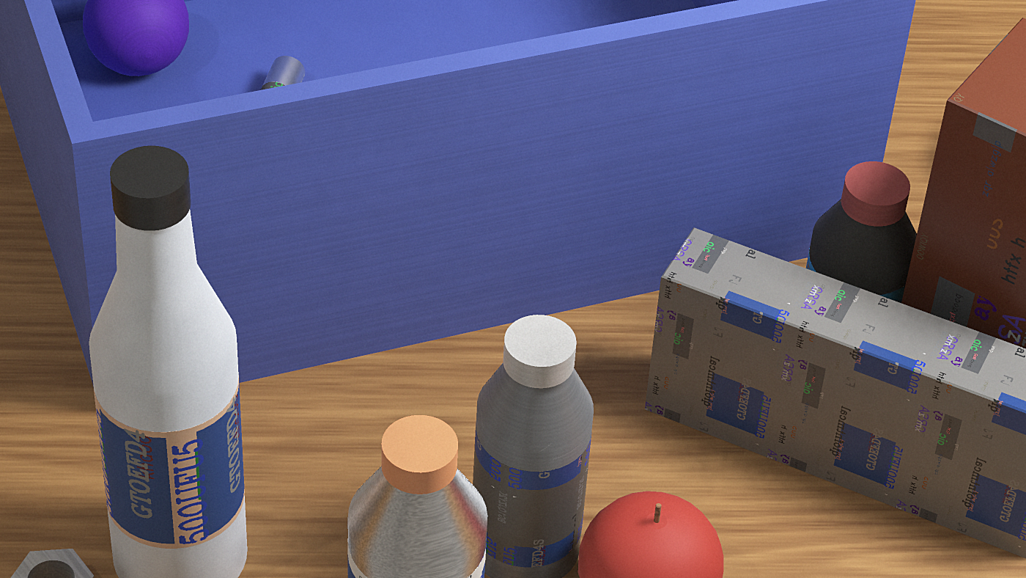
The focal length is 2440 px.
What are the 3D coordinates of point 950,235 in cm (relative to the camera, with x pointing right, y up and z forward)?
(19.5, 2.4, 108.9)

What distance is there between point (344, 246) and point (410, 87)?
94 mm

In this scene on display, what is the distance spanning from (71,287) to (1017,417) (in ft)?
1.47

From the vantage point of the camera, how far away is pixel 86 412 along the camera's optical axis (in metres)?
1.15

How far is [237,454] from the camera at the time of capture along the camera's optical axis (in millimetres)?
1037

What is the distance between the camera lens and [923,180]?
1.30 metres

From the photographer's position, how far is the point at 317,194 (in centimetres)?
110.3

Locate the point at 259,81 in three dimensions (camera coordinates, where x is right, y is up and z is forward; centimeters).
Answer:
(-13.8, 11.3, 132.5)

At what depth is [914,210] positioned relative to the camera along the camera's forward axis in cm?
128.0

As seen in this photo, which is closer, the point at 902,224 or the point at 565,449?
the point at 565,449

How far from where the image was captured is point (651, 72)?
1121 mm

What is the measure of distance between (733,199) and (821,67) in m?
0.08

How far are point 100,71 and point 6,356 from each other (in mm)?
212

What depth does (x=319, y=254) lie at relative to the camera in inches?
44.47

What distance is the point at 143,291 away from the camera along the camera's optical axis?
95.8 centimetres

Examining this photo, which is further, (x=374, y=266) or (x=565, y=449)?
(x=374, y=266)

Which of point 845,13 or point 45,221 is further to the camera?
point 45,221
